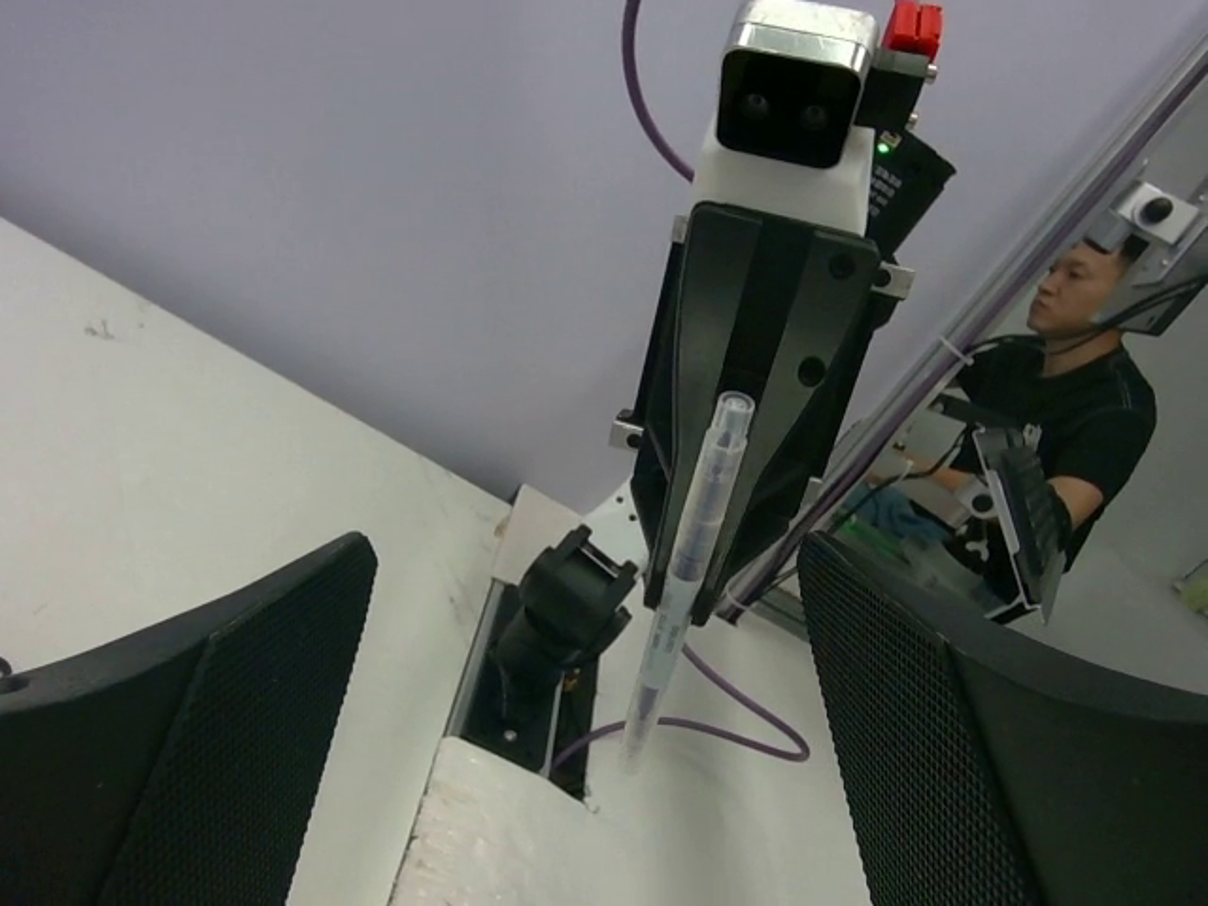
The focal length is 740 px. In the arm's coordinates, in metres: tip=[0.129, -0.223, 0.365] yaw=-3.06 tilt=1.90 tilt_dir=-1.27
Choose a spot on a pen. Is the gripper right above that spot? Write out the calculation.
Pen: at (684, 548)
Where the gripper would land: below the image
Gap right in the image ≈ 0.028 m
Gap up in the image ≈ 0.030 m
Image right, in the arm's axes = (cos(yaw), sin(yaw)) = (cos(-3.06), sin(-3.06)) = (-0.997, -0.082)
Image up, in the arm's axes = (-sin(yaw), cos(yaw)) = (0.082, -0.997)
Move = gap right × image right + gap up × image up = 0.028 × (-0.997, -0.082) + 0.030 × (0.082, -0.997) = (-0.025, -0.032) m
New position = tip + move = (0.129, -0.223) + (-0.025, -0.032) = (0.104, -0.255) m
Distance to move = √((-0.025)² + (-0.032)²) = 0.041 m
Lined up (within 0.02 m)? 0.041 ≥ 0.02, so no
